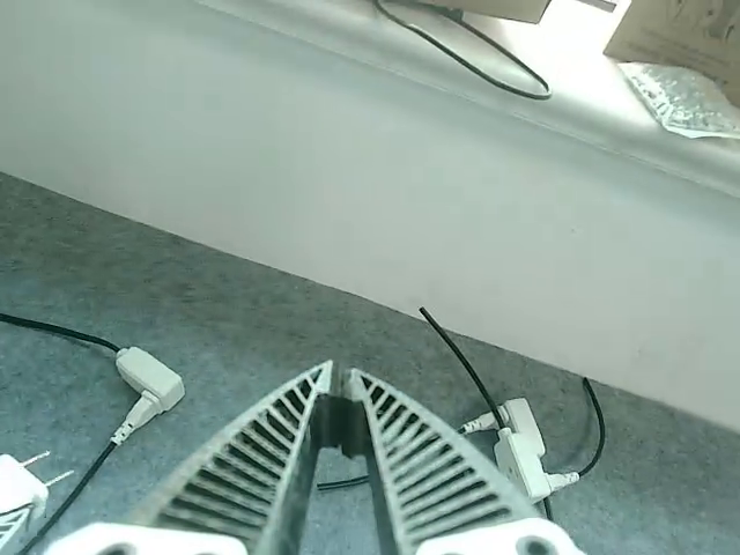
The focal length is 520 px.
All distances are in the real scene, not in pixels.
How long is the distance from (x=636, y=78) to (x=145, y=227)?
44.0 cm

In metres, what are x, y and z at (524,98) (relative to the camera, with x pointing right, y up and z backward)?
(0.083, 0.107, -0.309)

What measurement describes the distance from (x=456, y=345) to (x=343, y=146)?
22.3 cm

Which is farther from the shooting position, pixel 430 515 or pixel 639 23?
pixel 639 23

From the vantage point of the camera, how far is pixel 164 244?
0.506 metres

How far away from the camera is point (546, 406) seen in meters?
0.482

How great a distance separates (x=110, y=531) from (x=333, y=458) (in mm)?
350

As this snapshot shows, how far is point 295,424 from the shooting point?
4.23 inches

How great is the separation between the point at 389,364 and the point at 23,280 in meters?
0.322

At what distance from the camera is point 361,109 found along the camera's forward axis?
0.369m

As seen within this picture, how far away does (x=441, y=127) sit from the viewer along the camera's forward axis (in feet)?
1.196

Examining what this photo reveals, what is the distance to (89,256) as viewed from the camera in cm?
47.7

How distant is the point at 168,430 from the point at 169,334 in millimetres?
87

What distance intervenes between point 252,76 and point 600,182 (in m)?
0.256

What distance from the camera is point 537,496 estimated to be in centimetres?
38.6

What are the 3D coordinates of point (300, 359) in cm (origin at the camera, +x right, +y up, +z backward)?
(-7.3, -7.0, -45.6)

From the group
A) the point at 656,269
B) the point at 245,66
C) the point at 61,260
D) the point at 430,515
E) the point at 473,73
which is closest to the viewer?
the point at 430,515

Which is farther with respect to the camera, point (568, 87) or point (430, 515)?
point (568, 87)

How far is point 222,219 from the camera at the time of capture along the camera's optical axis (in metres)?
0.486

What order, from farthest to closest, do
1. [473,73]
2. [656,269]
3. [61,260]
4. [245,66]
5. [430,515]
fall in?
[61,260]
[656,269]
[245,66]
[473,73]
[430,515]

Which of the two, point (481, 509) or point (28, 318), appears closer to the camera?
point (481, 509)

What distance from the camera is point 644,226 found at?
0.381 metres

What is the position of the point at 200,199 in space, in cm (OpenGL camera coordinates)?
(-16.6, 7.2, -47.4)
